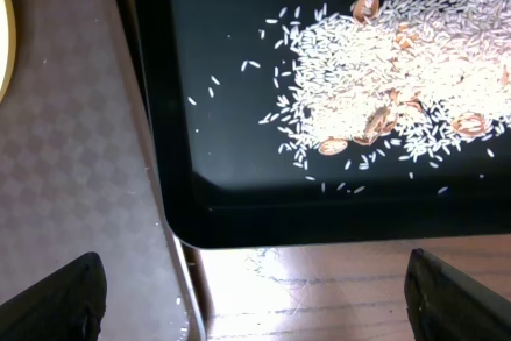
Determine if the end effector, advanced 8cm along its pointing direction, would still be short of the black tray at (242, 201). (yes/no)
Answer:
yes
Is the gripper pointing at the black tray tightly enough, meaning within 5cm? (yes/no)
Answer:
no
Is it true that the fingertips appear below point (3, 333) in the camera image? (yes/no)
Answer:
no
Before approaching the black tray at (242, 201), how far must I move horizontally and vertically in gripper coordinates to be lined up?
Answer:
left: 0.4cm; down: 7.0cm
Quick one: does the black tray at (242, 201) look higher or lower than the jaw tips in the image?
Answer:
higher
